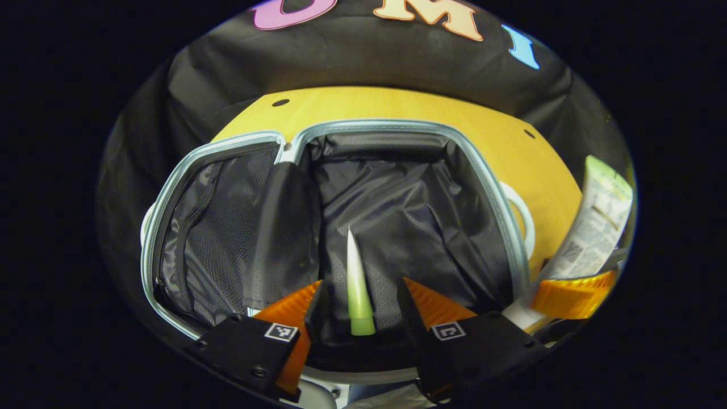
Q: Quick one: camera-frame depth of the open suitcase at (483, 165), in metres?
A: 0.172 m
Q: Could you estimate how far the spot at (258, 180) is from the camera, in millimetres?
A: 198 mm
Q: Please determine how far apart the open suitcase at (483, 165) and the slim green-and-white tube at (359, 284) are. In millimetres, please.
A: 197 mm
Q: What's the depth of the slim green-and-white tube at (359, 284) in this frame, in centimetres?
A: 15.4 cm
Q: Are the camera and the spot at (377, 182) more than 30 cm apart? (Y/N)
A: N
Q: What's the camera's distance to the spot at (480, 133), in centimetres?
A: 34.8 cm
